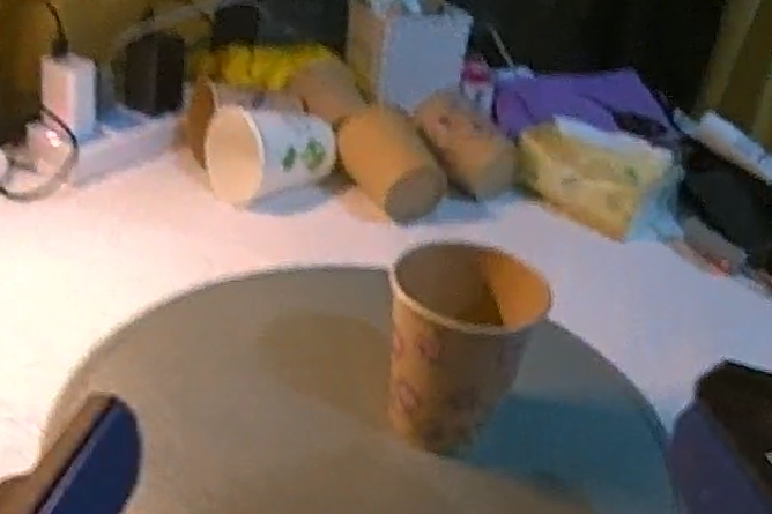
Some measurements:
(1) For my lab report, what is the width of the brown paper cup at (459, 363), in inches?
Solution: ~2.5 in
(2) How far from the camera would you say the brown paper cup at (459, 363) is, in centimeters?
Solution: ~30.3 cm
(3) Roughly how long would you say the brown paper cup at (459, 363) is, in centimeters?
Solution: ~10.3 cm
